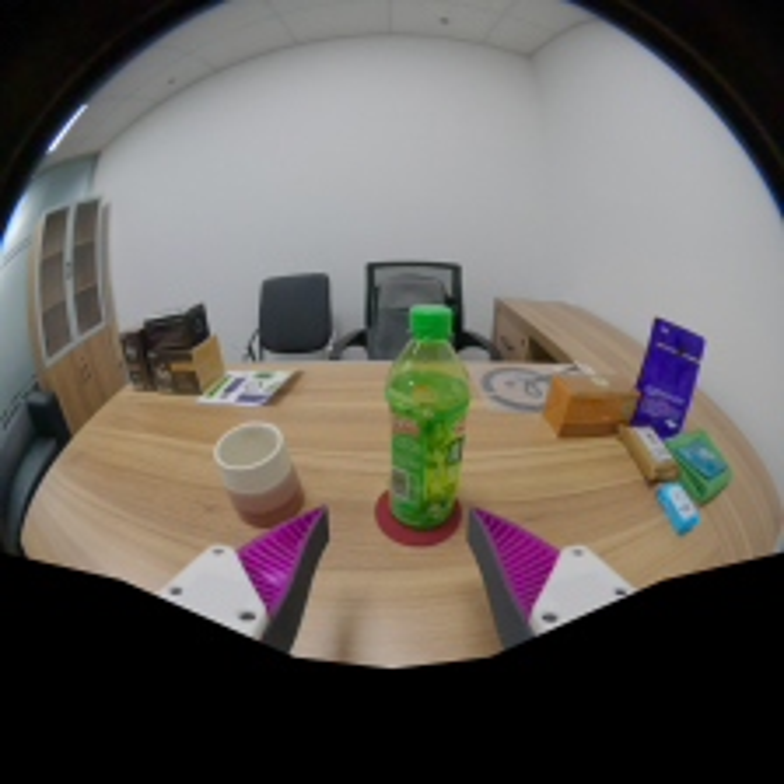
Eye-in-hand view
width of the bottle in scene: 5.3 centimeters.
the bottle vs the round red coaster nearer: The bottle.
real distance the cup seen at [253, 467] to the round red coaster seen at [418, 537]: 16.4 centimeters.
